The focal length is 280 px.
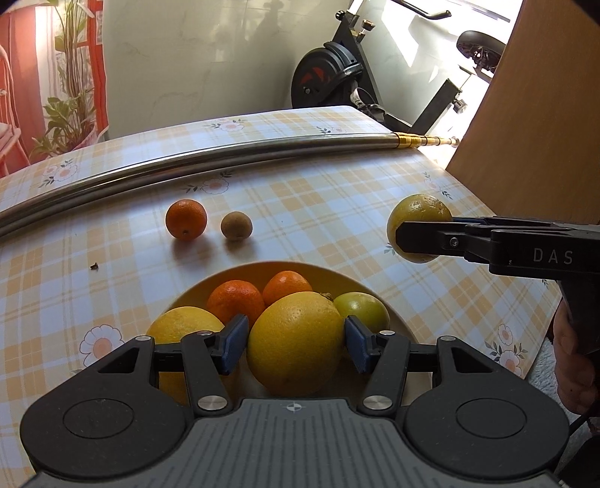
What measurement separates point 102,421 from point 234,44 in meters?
1.495

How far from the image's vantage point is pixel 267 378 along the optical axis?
117mm

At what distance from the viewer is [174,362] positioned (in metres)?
0.090

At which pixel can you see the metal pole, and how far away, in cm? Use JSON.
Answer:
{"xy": [225, 161], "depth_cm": 31.4}

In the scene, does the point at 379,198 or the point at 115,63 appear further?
the point at 115,63

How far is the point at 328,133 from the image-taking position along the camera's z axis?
17.71 inches

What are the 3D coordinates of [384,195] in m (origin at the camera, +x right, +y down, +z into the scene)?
(0.119, -0.077, 0.353)

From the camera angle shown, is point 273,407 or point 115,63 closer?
point 273,407

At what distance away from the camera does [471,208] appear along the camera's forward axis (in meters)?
0.387

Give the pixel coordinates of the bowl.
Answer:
(394,319)

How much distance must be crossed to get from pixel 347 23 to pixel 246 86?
636 millimetres

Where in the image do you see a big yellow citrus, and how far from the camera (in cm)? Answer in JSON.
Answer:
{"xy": [296, 342], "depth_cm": 11.7}

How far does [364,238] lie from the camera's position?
11.48 inches

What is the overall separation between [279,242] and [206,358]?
0.189m

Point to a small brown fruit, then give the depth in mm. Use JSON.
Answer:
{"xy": [236, 225], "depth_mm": 244}

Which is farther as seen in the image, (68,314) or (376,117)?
(376,117)

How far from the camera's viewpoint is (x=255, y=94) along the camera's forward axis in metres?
1.348

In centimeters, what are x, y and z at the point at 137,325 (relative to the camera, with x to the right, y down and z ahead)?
(-11.8, 5.4, 18.4)

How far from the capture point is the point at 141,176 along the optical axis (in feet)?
0.871

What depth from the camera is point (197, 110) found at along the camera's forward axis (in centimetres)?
124.7

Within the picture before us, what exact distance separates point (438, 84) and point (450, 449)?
130.1 cm
